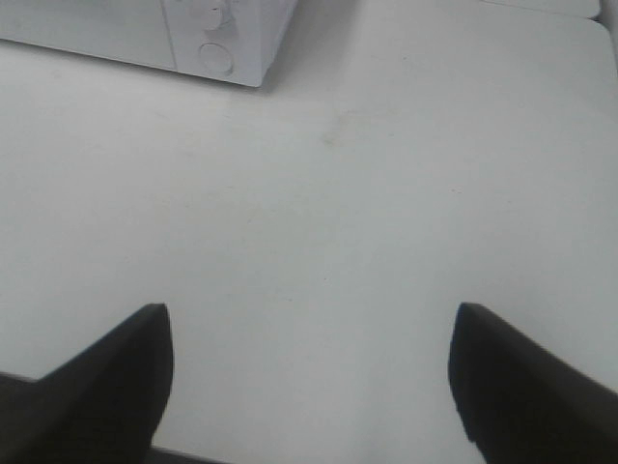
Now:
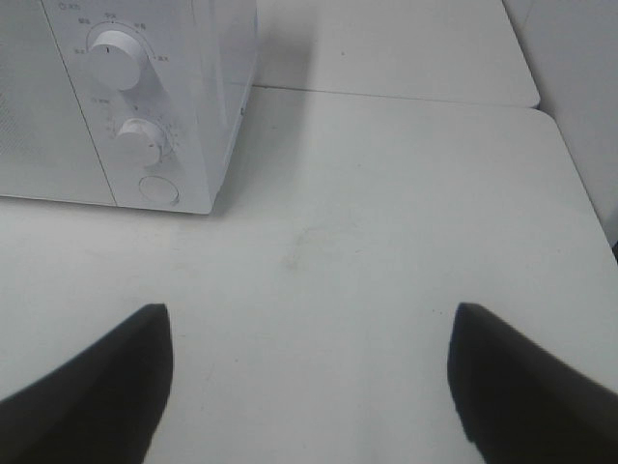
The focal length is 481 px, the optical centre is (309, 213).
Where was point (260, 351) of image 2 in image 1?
[295, 207]
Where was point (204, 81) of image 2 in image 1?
out of view
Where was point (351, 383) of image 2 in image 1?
[372, 241]
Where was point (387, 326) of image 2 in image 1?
[410, 200]
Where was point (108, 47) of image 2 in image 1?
out of view
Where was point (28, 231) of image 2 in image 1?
[99, 87]
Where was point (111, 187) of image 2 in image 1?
[174, 51]
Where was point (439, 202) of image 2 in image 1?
[478, 99]
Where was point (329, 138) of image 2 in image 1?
[379, 30]
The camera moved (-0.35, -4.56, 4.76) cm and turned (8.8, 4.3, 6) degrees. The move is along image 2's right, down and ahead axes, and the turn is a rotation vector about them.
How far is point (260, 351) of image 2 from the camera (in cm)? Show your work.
In image 1: (295, 207)
Lens distortion: small
Corrected for the turn = (295, 207) rotated by (-8.8, -4.3, -6) degrees = (262, 285)
Disparity in y = 285 − 351 = -66 px
Pixels from centre = 285 − 213 = 72 px
Depth = (focal length × move down − pixels from centre × move ahead) ÷ disparity = (481 × (-4.56) − 72 × 4.76) ÷ (-66) = (-2193.36 − 342.72) ÷ (-66) = -2536.08 ÷ (-66) = 38.4 cm
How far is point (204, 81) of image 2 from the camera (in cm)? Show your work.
In image 1: out of view, so can't triangulate
Estimated depth ≈ 38.4 cm
